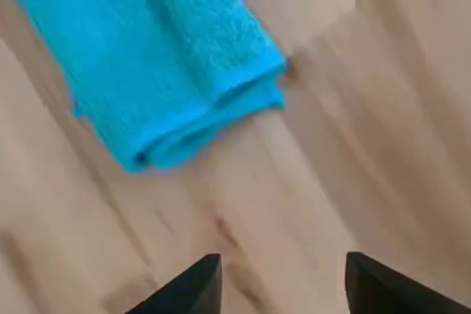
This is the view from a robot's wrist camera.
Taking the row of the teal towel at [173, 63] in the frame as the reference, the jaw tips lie below it.
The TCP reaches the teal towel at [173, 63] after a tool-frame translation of 0.04 m to the left, 0.06 m up and 0.06 m forward.
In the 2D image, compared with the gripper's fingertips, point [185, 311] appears lower.
